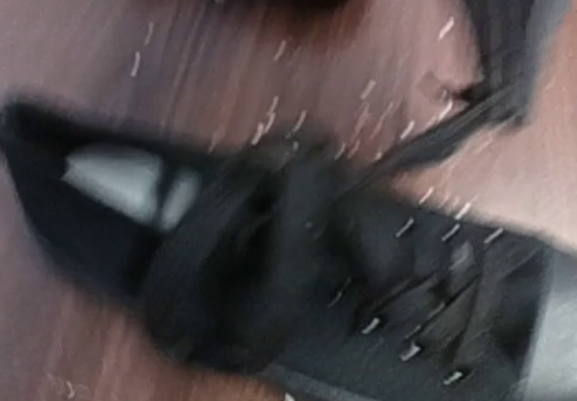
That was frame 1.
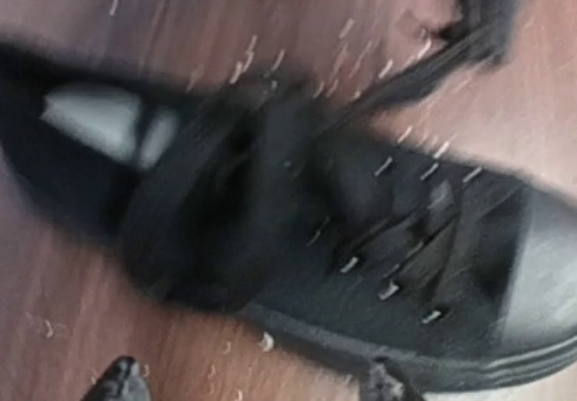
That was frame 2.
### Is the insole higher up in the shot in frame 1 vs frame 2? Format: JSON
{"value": "no"}

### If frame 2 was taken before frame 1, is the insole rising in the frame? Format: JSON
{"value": "no"}

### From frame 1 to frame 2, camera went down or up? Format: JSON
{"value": "down"}

